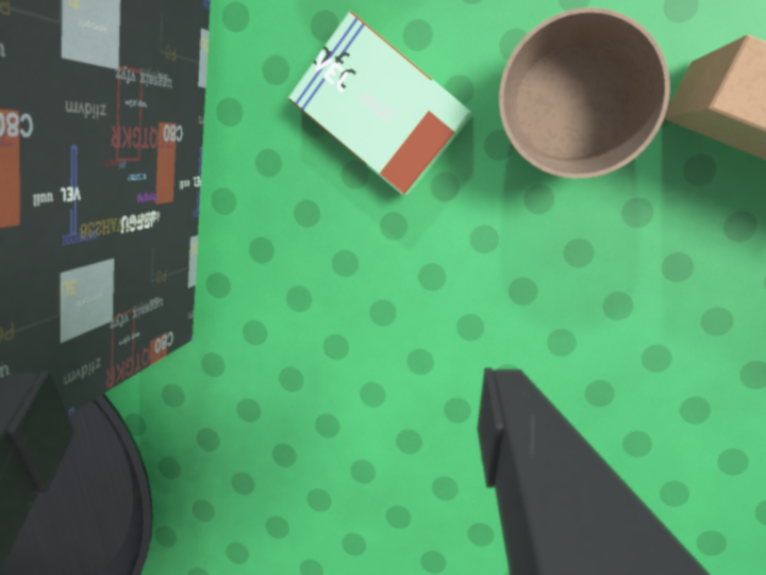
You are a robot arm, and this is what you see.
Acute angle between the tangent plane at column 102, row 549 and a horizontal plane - 0°
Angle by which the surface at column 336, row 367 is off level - 0°
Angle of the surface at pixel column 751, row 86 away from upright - 90°
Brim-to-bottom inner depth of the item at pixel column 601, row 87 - 0.038 m
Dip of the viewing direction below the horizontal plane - 74°
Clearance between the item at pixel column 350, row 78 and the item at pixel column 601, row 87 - 0.013 m
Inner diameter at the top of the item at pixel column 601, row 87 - 0.051 m
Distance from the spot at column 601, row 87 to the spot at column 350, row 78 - 0.096 m
